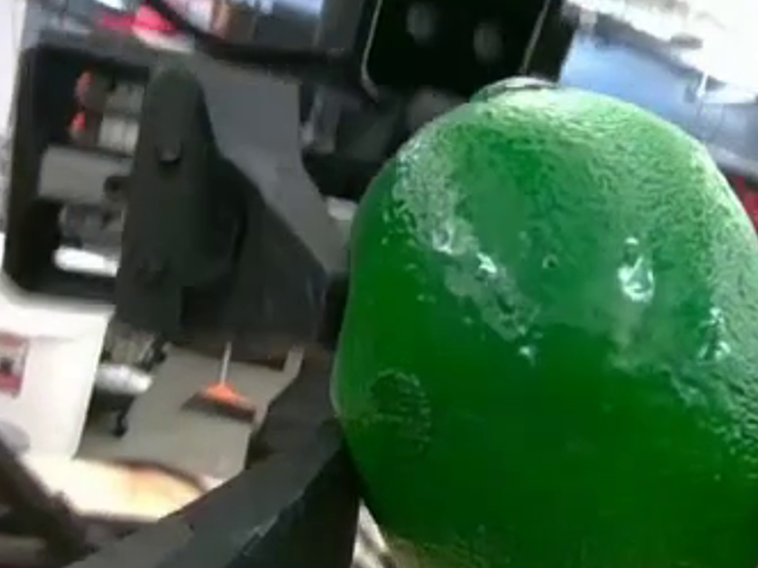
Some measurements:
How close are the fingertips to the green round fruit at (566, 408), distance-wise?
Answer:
1.2 inches
